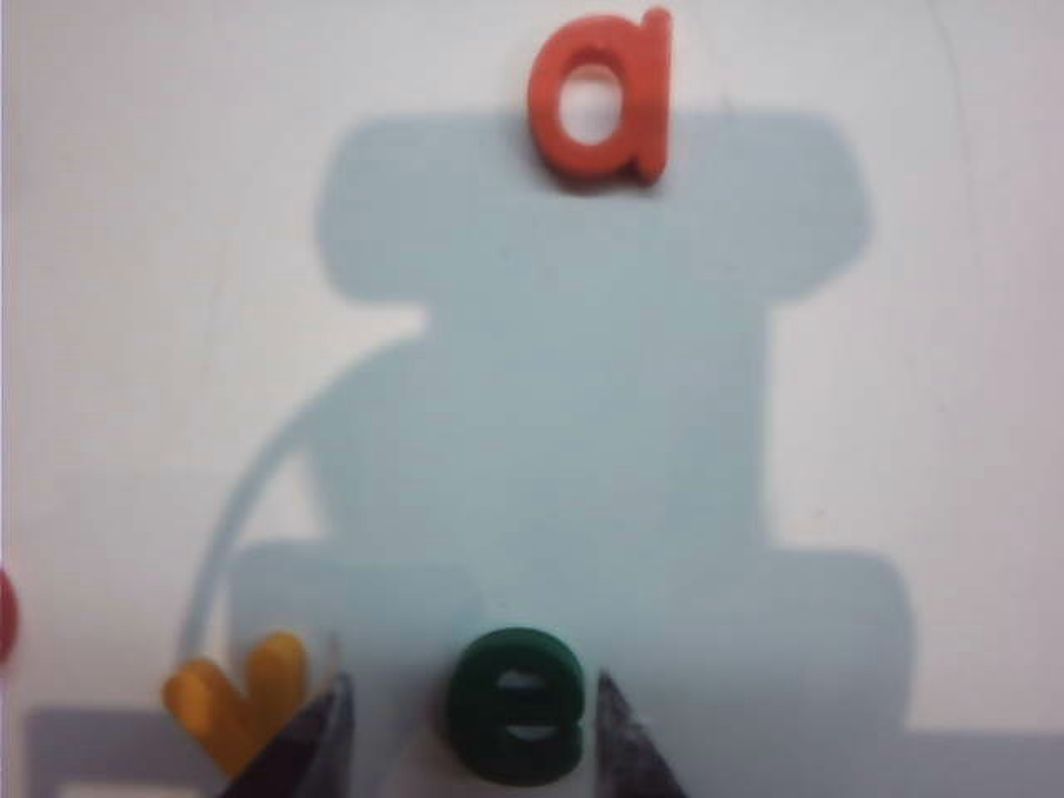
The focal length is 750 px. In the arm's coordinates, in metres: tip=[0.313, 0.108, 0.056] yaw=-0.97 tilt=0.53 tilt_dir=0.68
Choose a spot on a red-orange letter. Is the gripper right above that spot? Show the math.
Red-orange letter: at (634, 50)
Going straight down, the gripper lands at: (492, 635)
Gap right in the image ~ 0.020 m
Gap up in the image ~ 0.087 m
Image right, in the arm's axes = (cos(yaw), sin(yaw)) = (cos(-0.97), sin(-0.97)) = (0.565, -0.825)
Image up, in the arm's axes = (-sin(yaw), cos(yaw)) = (0.825, 0.565)
Move = gap right * image right + gap up * image up = 0.020 * (0.565, -0.825) + 0.087 * (0.825, 0.565) = (0.083, 0.033) m
Target = tip + move = (0.313, 0.108) + (0.083, 0.033) = (0.396, 0.141) m
Distance to move = sqrt(0.083**2 + 0.033**2) = 0.089 m
Lined up (within 0.02 m)? 0.089 >= 0.02, so no
